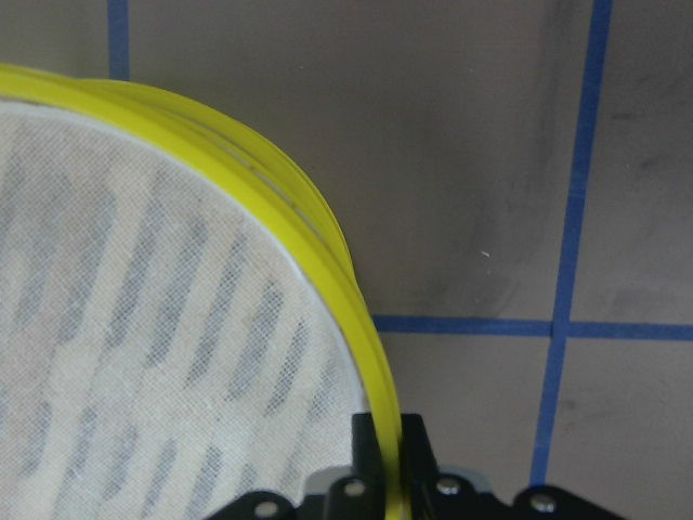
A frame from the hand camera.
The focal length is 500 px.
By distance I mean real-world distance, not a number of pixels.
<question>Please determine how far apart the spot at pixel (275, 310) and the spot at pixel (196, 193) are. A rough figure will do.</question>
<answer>Best guess: 4cm.</answer>
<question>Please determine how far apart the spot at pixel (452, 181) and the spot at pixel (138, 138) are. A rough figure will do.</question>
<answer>Best guess: 18cm.</answer>
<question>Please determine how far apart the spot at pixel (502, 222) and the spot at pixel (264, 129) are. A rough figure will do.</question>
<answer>Best guess: 14cm.</answer>
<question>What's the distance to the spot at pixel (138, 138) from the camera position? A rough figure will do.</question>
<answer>Roughly 12cm from the viewpoint.</answer>
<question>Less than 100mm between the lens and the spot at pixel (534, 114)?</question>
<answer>No</answer>
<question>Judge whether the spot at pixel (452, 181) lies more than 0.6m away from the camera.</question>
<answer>No</answer>
